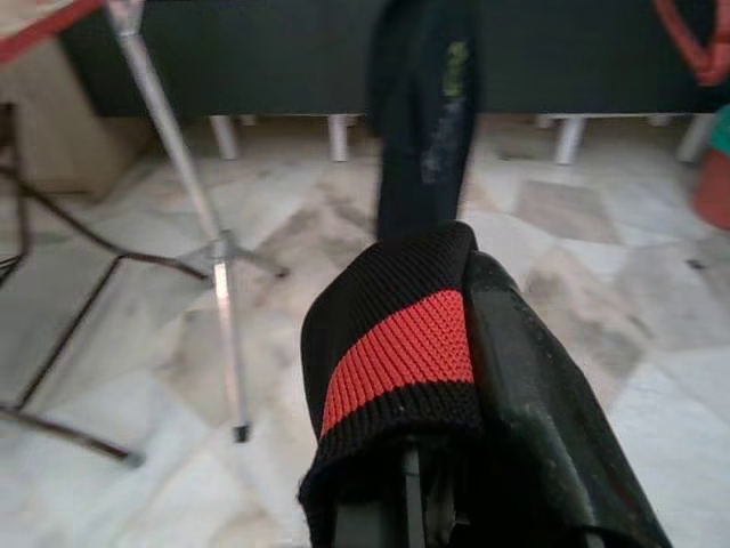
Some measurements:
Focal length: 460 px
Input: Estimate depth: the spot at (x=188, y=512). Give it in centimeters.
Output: approximately 81.0 cm
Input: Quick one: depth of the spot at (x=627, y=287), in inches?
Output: approximately 43.0 in
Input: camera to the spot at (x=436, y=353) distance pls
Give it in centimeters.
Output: approximately 6.2 cm
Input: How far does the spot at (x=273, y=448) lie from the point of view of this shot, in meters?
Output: approximately 0.873 m
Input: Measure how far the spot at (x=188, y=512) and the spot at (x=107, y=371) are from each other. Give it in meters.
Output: approximately 0.379 m
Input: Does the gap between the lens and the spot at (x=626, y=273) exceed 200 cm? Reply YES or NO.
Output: NO
